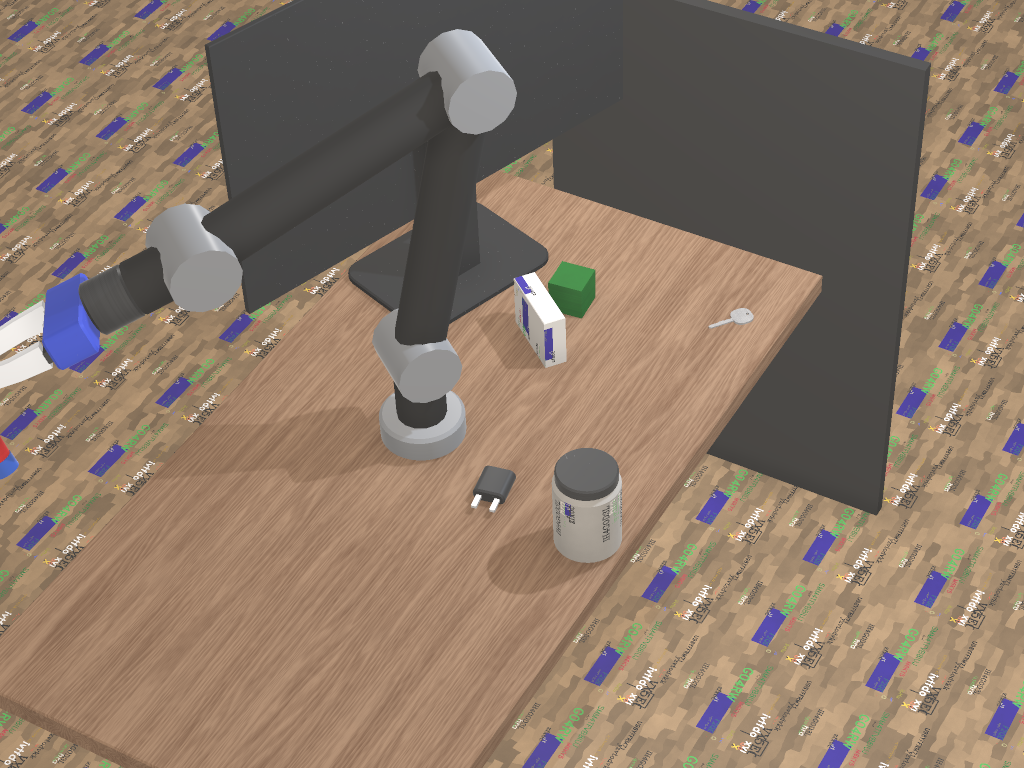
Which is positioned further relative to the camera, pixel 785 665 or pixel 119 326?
pixel 785 665

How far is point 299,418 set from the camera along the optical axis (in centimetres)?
268.3

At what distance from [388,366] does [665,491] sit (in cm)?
34.8

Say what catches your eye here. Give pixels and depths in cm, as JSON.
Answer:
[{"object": "cube", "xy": [573, 288], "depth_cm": 277.0}, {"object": "key", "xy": [736, 318], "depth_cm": 278.2}]

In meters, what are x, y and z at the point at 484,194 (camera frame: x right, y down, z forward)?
(-0.037, -0.252, 2.985)

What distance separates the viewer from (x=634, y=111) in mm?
3223

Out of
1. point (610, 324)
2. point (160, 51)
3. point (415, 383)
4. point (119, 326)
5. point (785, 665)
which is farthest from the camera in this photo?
point (160, 51)

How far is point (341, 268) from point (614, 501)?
5.321 feet

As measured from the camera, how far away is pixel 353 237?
2.713 metres

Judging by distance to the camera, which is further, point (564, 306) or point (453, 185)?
point (564, 306)

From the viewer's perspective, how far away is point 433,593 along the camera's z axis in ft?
8.107

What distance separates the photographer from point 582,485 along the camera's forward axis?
242.4cm

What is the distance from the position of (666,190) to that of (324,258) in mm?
756

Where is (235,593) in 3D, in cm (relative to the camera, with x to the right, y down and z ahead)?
(-30.6, 23.2, 248.1)

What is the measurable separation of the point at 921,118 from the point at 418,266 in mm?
851

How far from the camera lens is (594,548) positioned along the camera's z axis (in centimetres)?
247.3

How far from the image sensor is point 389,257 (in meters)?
2.881

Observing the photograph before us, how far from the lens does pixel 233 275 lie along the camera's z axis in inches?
89.87
